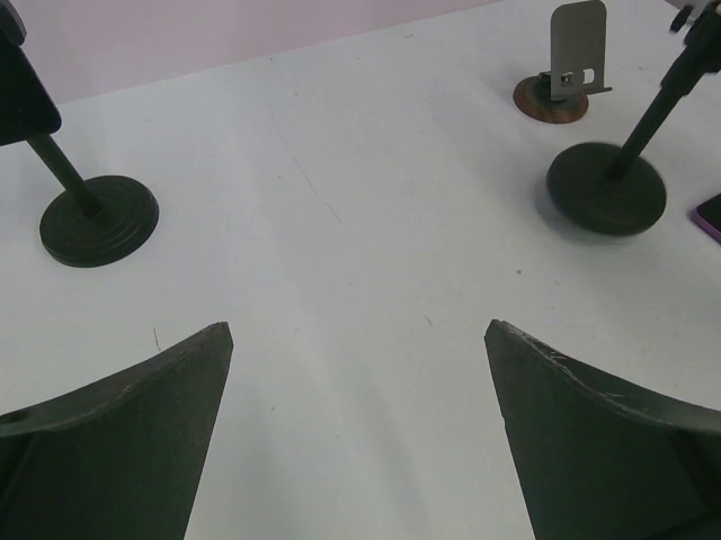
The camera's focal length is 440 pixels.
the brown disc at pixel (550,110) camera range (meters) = 0.540
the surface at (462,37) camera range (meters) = 0.648
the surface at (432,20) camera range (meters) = 0.672
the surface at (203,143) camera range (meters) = 0.520
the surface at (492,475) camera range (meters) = 0.326
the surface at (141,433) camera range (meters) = 0.090
